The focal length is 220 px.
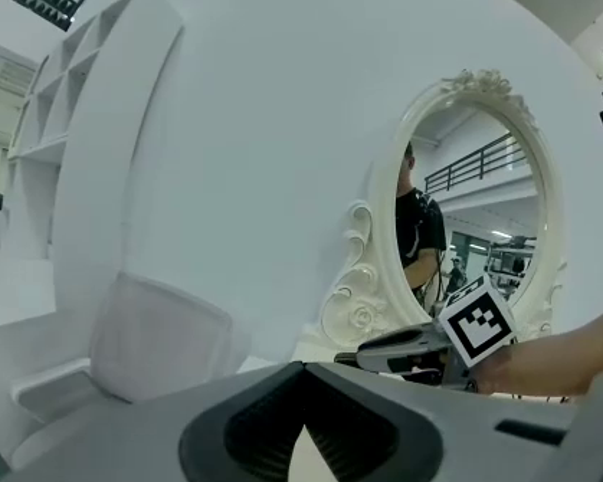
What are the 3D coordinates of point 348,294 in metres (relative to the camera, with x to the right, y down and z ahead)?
(0.101, 0.112, 0.444)

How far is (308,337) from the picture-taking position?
1.492 ft

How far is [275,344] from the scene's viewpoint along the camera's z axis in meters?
0.55

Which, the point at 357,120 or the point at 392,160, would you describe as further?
the point at 357,120

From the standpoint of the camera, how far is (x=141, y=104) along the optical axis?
0.61 m

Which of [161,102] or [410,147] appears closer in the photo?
[410,147]

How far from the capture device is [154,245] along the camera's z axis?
2.028 feet

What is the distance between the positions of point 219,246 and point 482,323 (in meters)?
0.58

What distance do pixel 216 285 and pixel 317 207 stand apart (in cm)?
35.0

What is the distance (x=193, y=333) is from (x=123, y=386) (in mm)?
333

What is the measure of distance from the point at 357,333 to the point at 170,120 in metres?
0.84

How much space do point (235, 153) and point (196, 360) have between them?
551 mm

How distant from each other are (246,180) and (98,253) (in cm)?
55.1

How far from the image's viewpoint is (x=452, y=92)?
1.338 feet

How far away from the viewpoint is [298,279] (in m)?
0.54

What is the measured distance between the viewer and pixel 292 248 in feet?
1.77

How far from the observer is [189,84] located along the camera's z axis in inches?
23.91

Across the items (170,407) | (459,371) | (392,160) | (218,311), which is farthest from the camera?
(218,311)

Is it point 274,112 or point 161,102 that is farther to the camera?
point 161,102

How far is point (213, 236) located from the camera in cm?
58.0

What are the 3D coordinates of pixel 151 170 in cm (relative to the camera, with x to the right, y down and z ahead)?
(-49.4, -24.3, 62.5)

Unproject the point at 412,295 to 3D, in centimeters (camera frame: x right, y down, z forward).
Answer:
(23.7, 11.4, 42.5)

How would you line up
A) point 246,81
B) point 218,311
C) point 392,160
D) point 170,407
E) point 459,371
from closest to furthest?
point 170,407 < point 459,371 < point 392,160 < point 218,311 < point 246,81
